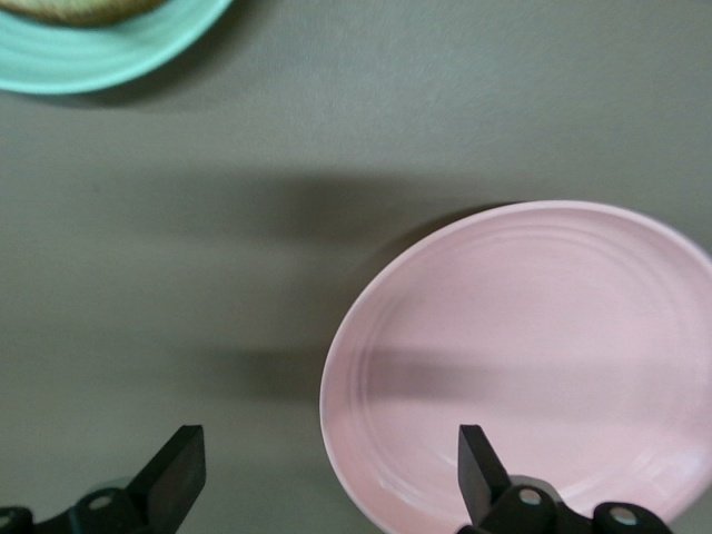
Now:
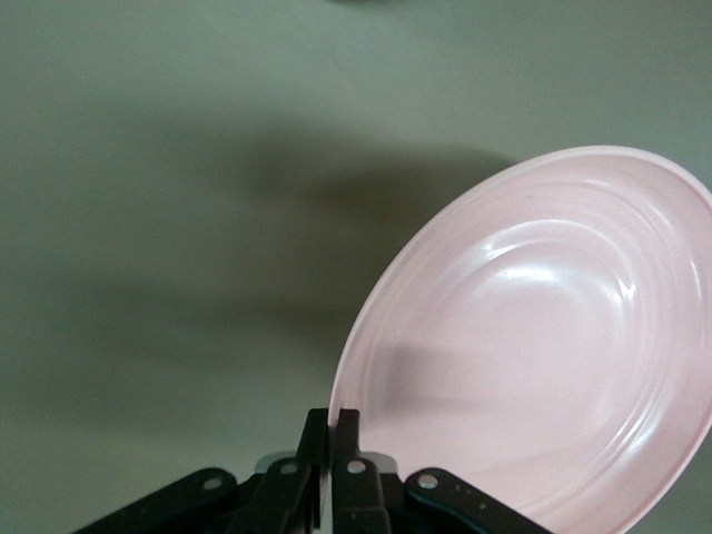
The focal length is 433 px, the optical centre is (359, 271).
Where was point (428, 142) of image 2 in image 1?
out of view
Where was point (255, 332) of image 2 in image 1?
out of view
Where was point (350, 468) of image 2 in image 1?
on the gripper
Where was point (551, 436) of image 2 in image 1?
out of view
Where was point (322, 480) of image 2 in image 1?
on the gripper
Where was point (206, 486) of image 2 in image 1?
on the gripper
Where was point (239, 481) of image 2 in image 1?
on the gripper
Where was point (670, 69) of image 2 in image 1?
out of view
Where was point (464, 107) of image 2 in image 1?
out of view
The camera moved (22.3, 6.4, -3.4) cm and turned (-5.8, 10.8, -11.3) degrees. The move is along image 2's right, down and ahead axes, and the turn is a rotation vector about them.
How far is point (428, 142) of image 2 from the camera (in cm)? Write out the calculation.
Match in image 1: out of view, so can't triangulate
Depth ≈ 27.1 cm
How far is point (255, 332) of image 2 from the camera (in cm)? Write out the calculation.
Match in image 1: out of view, so can't triangulate
Depth ≈ 31.2 cm
